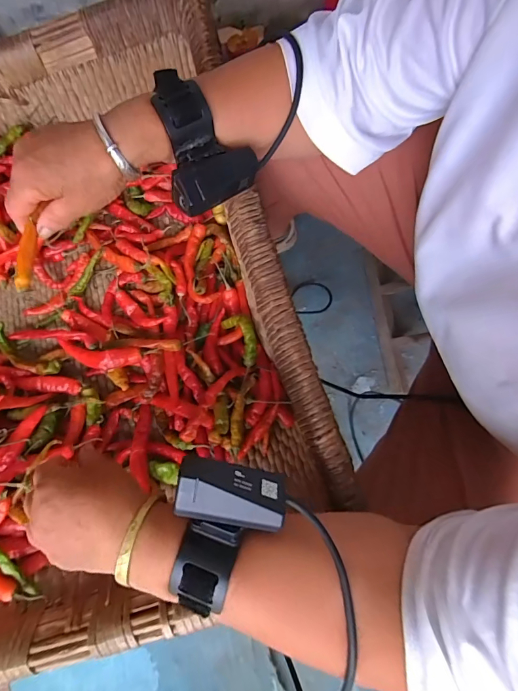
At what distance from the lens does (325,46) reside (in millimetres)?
262

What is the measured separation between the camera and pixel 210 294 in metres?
0.416

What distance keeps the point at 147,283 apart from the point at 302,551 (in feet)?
1.005

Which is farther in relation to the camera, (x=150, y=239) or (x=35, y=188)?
(x=150, y=239)

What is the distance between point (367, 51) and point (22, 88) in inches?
14.85

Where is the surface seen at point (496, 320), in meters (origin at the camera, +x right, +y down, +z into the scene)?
(0.155, -0.019, 0.260)

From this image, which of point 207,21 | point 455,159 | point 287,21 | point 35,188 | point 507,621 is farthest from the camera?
point 287,21

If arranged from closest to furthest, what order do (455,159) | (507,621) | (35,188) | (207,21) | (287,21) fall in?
(507,621) → (35,188) → (455,159) → (207,21) → (287,21)

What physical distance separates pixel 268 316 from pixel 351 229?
18.5 cm

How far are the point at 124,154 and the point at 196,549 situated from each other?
26.8 cm

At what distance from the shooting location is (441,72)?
0.242 metres

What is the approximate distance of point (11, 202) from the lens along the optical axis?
0.249m

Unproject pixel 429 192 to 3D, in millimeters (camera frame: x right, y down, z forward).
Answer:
(135, -124, 298)

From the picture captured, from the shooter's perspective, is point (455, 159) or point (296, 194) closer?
point (455, 159)

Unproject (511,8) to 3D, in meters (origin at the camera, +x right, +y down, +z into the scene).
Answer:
(0.136, -0.183, 0.194)

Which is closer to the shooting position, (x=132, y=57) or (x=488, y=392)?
(x=488, y=392)

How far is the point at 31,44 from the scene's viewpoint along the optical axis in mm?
345

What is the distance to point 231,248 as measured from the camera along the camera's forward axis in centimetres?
41.9

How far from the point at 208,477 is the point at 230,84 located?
0.278 metres

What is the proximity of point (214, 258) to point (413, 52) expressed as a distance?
0.868ft

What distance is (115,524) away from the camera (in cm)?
25.4

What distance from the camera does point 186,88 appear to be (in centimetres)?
24.6

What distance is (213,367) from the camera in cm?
39.4
